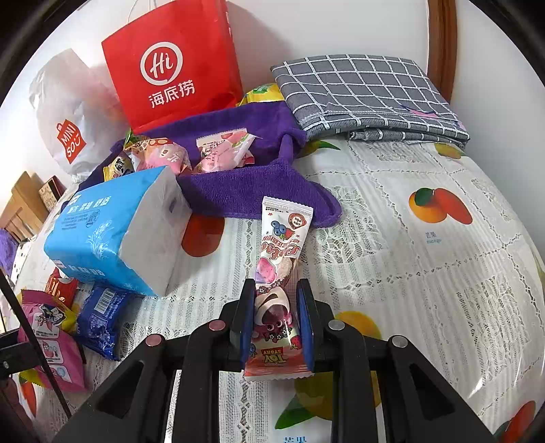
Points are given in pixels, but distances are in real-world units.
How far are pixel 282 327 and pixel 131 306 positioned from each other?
0.395 feet

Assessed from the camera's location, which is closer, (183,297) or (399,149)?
(183,297)

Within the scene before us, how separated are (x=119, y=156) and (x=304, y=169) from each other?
22.0 cm

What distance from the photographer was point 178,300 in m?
0.13

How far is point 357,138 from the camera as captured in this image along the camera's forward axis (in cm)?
24.3

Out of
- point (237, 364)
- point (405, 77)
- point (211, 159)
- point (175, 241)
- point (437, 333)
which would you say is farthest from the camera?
point (405, 77)

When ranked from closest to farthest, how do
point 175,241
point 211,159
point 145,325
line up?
point 145,325 → point 175,241 → point 211,159

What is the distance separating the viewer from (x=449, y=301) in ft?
0.33

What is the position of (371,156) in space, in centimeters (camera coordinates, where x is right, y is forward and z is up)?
(11.2, 22.0, 9.0)

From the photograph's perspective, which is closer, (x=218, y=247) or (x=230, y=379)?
(x=230, y=379)

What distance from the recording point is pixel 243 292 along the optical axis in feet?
0.34

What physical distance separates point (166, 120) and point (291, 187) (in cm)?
32.1

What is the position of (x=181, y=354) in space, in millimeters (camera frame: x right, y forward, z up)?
(-37, 65, -47)

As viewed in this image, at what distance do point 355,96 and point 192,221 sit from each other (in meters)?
0.30

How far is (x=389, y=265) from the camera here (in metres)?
0.13

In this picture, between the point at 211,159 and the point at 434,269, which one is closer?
the point at 434,269

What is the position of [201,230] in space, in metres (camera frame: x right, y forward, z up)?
(-0.064, 0.170, 0.001)

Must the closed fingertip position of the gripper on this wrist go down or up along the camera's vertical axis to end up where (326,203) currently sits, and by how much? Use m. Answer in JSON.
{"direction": "up", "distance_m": 0.058}

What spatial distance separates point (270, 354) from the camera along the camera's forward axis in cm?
9.7

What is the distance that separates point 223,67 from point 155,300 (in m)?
0.34

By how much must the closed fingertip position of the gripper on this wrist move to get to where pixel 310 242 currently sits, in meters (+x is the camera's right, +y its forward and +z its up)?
(0.023, 0.021, 0.029)

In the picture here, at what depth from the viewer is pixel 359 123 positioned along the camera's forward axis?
22.0 cm

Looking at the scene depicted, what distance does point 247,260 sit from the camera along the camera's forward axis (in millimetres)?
147

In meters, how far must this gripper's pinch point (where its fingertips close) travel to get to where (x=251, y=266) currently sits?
0.03

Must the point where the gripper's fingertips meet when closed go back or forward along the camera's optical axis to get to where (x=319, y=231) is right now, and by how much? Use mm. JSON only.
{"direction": "forward", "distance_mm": 26}

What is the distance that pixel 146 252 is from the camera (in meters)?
0.12

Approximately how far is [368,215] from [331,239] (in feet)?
0.14
